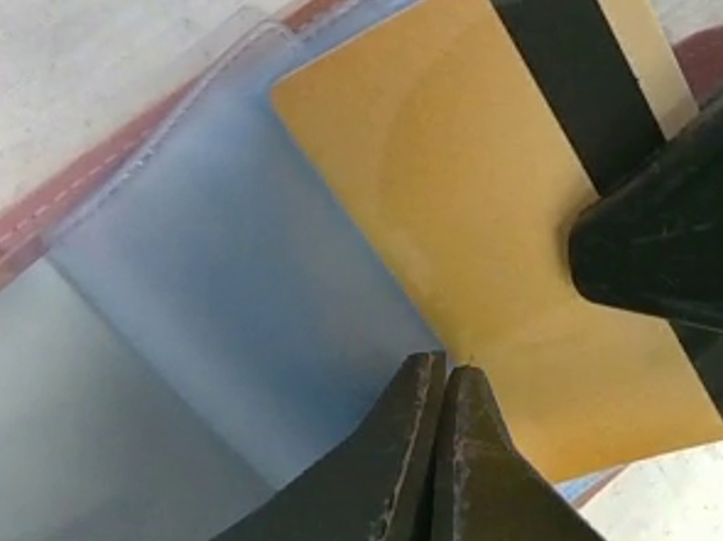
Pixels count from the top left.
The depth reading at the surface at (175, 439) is 15 cm.
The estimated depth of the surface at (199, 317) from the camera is 15 cm.
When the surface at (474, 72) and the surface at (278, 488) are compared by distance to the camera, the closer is the surface at (474, 72).
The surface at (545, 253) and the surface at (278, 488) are 6 cm apart.
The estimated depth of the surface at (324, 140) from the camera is 14 cm.
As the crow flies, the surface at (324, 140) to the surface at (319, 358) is 4 cm.
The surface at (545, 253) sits 14 cm from the camera.
